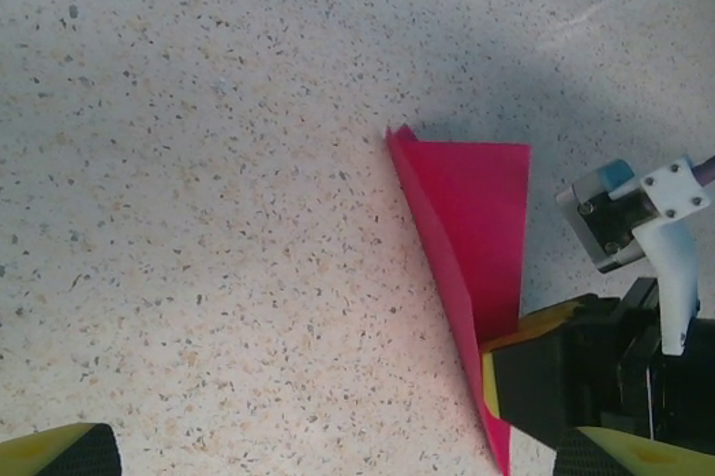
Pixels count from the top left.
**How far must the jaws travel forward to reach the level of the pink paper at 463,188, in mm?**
About 198 millimeters, forward only.

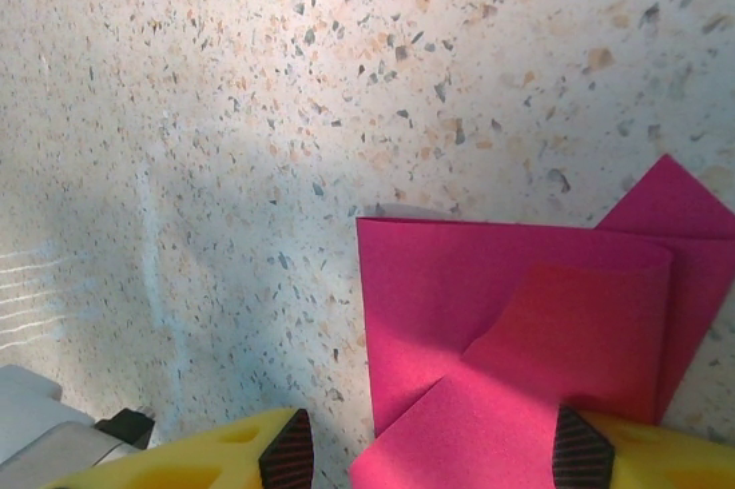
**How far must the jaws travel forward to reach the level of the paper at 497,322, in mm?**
About 12 millimeters, forward only.

